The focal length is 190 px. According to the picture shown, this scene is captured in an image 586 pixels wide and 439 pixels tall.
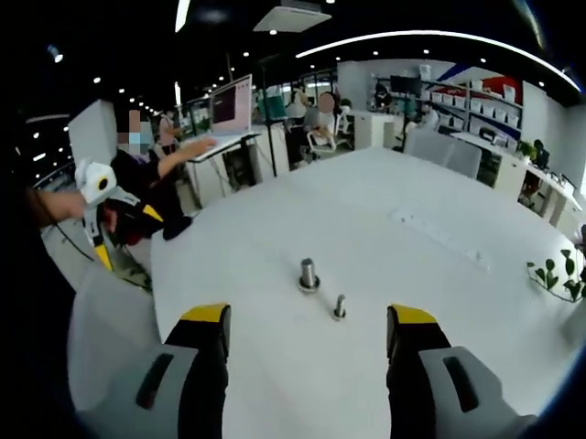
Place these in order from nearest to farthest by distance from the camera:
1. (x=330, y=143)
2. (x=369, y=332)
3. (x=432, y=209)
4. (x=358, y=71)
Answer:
1. (x=369, y=332)
2. (x=432, y=209)
3. (x=330, y=143)
4. (x=358, y=71)

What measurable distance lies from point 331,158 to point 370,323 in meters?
0.751

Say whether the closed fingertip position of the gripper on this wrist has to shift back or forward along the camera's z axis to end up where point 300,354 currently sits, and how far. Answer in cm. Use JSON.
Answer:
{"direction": "forward", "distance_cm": 10.0}

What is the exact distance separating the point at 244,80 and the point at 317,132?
1.658m

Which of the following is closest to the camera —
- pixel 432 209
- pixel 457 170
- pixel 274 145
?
pixel 432 209

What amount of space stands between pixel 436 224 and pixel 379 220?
158 millimetres

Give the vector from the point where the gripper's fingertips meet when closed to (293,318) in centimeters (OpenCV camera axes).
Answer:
(-1.3, 8.4, 14.9)

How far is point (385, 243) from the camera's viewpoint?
1.255 ft

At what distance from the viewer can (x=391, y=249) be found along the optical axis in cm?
36.7

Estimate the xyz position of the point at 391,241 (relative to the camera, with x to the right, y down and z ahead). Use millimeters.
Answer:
(197, 38, 384)

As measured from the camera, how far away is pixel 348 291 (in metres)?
0.304

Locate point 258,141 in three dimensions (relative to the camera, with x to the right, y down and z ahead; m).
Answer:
(-0.439, -0.893, 1.935)

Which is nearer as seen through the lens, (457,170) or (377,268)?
(377,268)

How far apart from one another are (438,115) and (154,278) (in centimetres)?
442.0

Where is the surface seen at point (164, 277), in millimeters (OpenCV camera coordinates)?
(-312, 124, 359)

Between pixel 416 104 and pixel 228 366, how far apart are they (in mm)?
4148

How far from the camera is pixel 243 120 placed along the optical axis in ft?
2.188

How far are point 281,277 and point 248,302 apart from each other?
76 millimetres

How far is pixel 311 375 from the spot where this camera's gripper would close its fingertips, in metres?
0.155

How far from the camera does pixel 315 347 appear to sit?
0.765ft

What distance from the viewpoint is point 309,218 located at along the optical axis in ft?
1.603

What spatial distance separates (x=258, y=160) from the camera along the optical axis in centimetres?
205.6

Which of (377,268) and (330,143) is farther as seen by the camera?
(330,143)

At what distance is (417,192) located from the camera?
21.44 inches

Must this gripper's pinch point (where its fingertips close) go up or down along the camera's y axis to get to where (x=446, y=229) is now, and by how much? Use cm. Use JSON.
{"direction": "up", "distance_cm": 4.9}

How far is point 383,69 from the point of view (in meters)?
2.767

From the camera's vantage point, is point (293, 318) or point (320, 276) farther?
point (320, 276)
